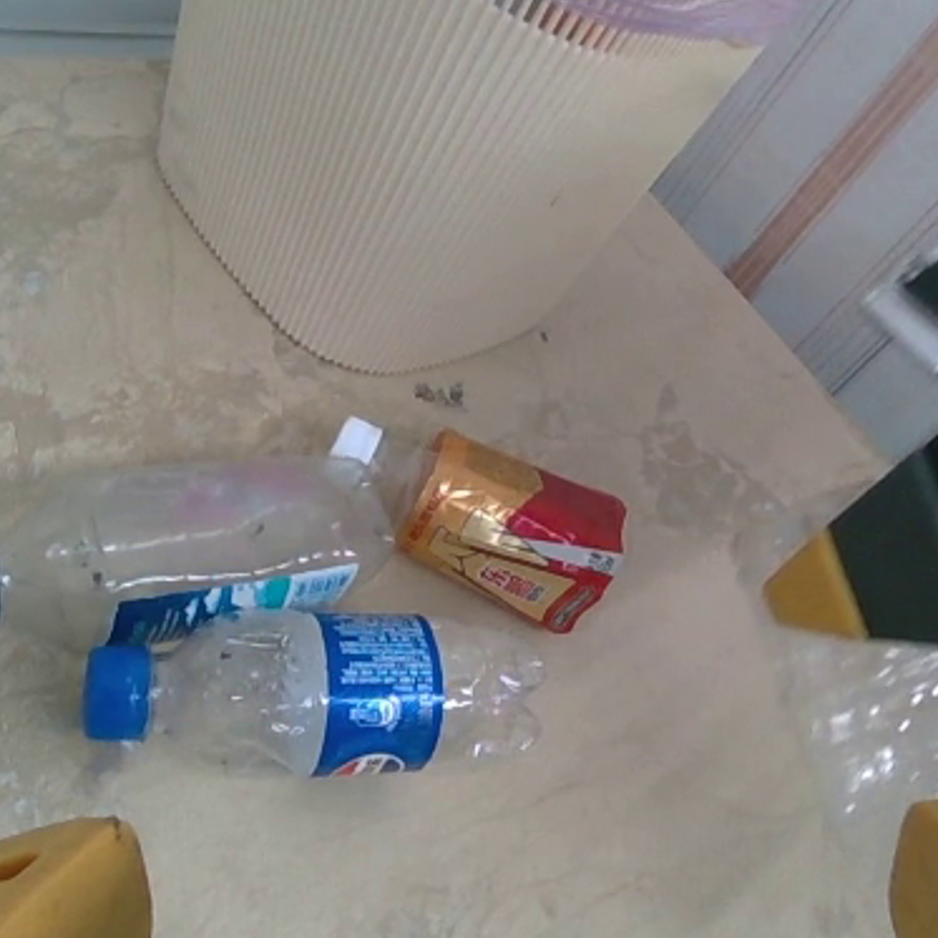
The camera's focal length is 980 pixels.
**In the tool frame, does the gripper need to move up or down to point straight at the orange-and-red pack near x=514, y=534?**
down

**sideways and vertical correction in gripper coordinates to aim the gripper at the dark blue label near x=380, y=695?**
left: 1.7 in, then down: 5.2 in

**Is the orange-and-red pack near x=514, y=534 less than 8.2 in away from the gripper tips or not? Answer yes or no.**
no

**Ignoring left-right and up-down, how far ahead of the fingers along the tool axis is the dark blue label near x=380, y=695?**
7.7 in

